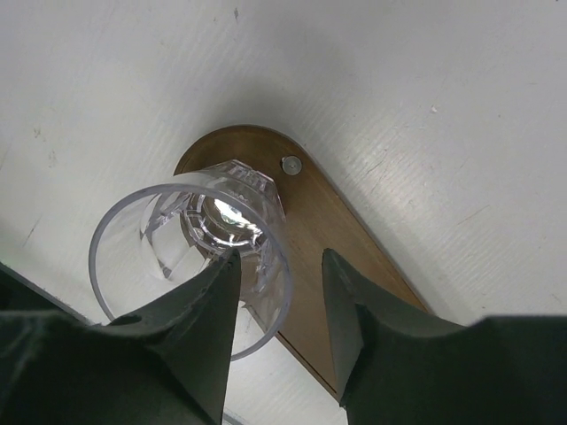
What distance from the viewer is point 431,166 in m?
0.23

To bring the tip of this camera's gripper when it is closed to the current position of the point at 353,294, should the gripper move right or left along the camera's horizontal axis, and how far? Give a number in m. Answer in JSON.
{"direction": "right", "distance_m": 0.020}

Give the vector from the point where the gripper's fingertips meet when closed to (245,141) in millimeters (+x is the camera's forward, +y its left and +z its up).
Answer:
(57, 22, 62)

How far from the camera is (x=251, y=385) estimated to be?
12.26 inches

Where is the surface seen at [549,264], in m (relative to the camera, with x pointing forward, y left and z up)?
(0.245, -0.190, -0.035)

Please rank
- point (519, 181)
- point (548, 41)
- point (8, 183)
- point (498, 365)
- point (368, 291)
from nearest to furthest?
1. point (498, 365)
2. point (368, 291)
3. point (548, 41)
4. point (519, 181)
5. point (8, 183)

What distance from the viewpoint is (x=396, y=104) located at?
21.6 centimetres

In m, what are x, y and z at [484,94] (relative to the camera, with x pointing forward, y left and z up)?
(0.210, -0.122, 0.074)

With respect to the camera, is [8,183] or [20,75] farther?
[8,183]

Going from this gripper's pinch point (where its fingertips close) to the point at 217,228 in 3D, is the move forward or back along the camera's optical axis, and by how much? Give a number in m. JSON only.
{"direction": "forward", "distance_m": 0.074}

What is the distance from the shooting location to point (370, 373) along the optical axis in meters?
0.07

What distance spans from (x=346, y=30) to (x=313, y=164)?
8.2 cm

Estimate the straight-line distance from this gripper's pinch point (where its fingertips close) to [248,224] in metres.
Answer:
0.07

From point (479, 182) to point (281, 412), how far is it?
10.30 inches

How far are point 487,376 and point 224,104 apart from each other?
0.22 meters

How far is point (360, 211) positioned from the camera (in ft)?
0.80

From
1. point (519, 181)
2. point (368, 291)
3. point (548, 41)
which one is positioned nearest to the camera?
point (368, 291)

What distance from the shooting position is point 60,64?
0.23m

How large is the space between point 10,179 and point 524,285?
0.39 m

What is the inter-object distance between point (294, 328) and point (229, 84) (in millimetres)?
177

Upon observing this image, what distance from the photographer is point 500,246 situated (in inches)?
9.57

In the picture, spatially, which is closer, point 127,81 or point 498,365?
point 498,365

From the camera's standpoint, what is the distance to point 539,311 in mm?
259

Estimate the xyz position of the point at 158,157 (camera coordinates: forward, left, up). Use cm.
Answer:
(24.2, 8.9, 4.1)

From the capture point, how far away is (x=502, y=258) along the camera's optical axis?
246 mm

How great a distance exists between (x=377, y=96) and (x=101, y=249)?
17.7cm
